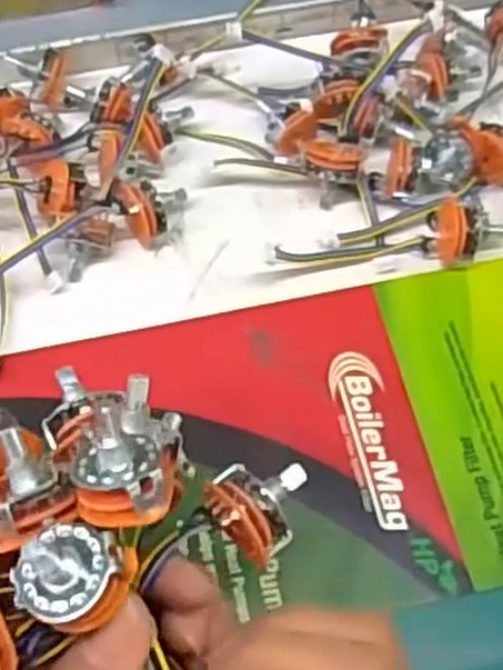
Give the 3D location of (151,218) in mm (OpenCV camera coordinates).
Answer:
(-44, -51, 373)

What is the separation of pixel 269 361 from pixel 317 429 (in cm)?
3.6

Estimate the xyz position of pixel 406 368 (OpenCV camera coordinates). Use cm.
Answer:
(6.6, 1.4, 36.2)

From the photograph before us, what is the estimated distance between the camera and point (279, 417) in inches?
13.86

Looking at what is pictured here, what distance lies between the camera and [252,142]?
0.411 meters

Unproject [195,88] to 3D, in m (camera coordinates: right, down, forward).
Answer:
(-0.027, -0.121, 0.418)

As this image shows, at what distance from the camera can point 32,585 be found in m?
0.204

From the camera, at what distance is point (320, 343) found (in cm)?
36.8

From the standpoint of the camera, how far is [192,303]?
37.6cm

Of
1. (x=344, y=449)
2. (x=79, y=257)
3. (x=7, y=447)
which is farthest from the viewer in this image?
(x=79, y=257)

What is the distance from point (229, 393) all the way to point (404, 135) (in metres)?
0.149

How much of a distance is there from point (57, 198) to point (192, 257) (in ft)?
0.213

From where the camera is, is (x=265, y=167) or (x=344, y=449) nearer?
(x=344, y=449)

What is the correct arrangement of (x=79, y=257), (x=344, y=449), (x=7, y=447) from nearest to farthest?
(x=7, y=447)
(x=344, y=449)
(x=79, y=257)

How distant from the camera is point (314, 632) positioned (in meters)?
0.230

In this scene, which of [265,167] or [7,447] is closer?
[7,447]

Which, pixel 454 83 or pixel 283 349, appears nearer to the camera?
pixel 283 349

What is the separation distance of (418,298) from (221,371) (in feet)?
0.305

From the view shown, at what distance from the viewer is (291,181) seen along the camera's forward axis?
403mm

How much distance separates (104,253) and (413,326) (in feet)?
0.465

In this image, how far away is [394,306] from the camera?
1.228ft

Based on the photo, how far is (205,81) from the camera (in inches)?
16.45

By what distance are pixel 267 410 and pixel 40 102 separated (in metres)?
0.186
